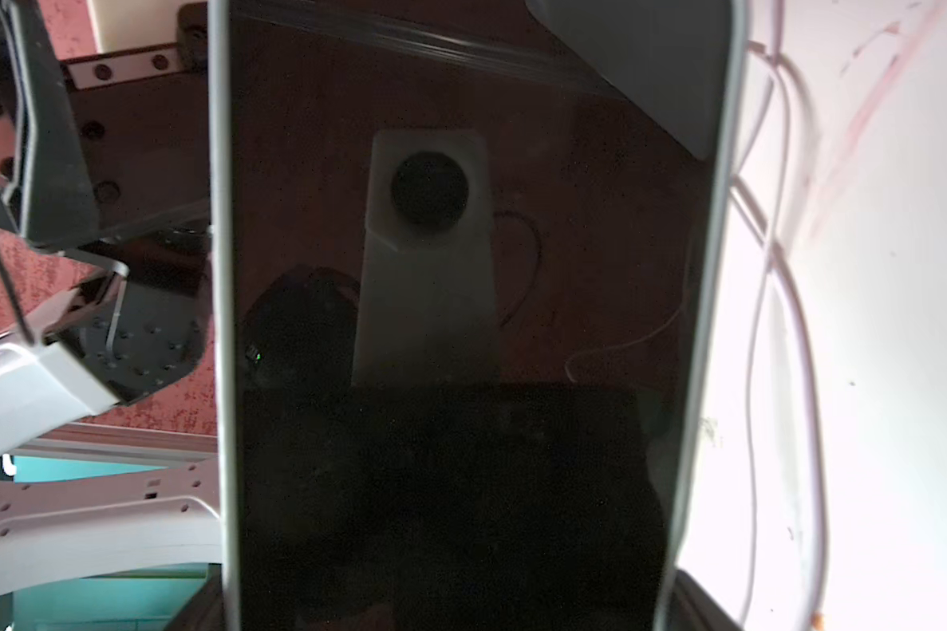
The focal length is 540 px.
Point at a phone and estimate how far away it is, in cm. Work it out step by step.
Pixel: (478, 60)
Opposite edges: (216, 337), (707, 337)
Size in pixels = 707 - 216 = 491 px
True size: about 7.4 cm
Distance from the camera = focal length * true size / size in pixels = 540 * 7.4 / 491 = 8.1 cm
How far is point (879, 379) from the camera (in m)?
0.169
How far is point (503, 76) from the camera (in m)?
0.076
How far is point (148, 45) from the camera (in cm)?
19.9
